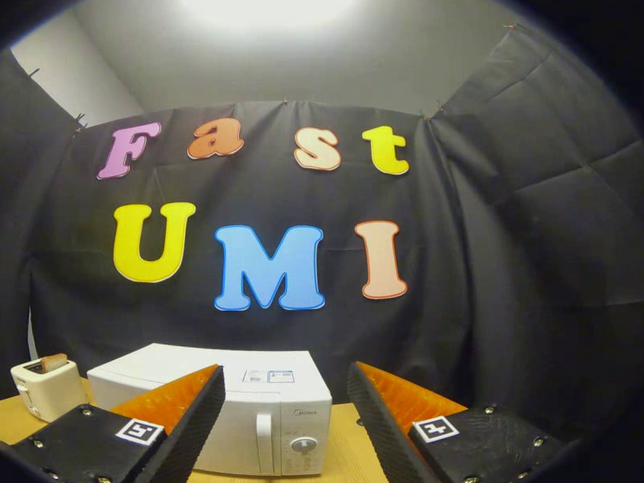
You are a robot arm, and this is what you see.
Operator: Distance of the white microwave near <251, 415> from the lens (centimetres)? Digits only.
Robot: 26.7
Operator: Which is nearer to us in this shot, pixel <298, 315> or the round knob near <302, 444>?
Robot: round knob near <302, 444>
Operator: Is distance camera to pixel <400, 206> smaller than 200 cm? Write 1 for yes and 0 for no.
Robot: 1
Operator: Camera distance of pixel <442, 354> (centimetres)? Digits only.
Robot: 70.2
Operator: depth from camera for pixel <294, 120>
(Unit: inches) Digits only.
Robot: 38.9
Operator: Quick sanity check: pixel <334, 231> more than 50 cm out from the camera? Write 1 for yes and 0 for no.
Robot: 1
